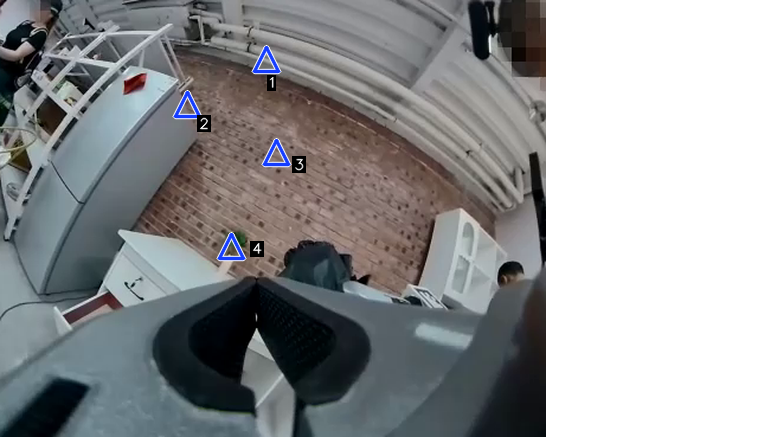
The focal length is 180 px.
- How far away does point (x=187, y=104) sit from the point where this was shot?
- 137 cm
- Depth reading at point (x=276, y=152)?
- 136 cm
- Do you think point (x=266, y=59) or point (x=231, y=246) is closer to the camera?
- point (x=231, y=246)
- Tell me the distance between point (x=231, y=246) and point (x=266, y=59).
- 170 cm
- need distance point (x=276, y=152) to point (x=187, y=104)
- 100 cm
